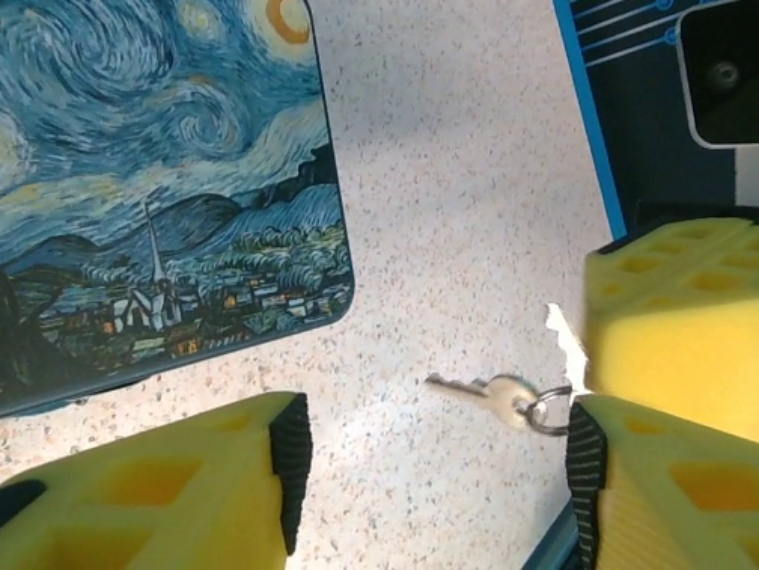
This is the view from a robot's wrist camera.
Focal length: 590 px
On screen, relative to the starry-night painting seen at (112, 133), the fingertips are lower.
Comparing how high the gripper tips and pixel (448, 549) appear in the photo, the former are higher.
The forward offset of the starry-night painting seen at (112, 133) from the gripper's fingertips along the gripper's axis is 8.0cm.
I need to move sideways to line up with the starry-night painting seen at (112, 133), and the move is 8.8cm left.
